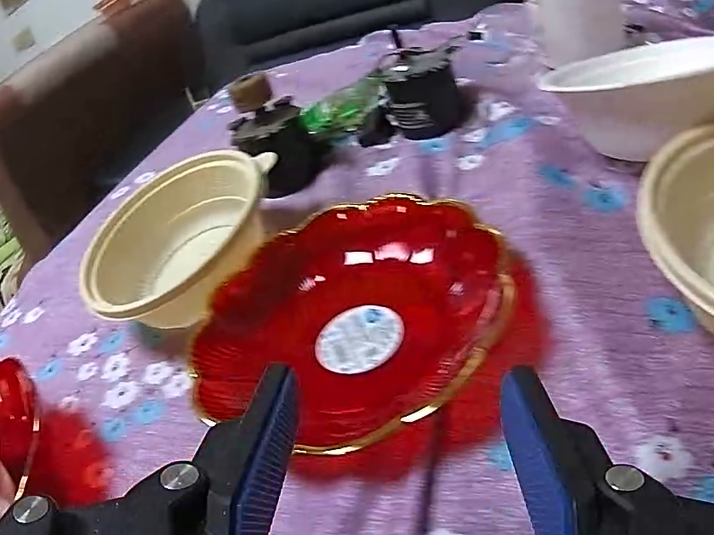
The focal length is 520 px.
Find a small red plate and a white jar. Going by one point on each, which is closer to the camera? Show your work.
Small red plate: pixel (363, 325), depth ≈ 26.2 cm
White jar: pixel (572, 2), depth ≈ 37.9 cm
Depths: 26.2 < 37.9
Closer: small red plate
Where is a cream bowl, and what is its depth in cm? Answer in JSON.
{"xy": [176, 248], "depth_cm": 37.3}
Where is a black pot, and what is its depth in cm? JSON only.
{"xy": [423, 95], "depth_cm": 38.8}
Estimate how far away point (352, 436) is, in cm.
19.0
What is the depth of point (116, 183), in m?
1.299
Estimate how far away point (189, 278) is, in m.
0.265
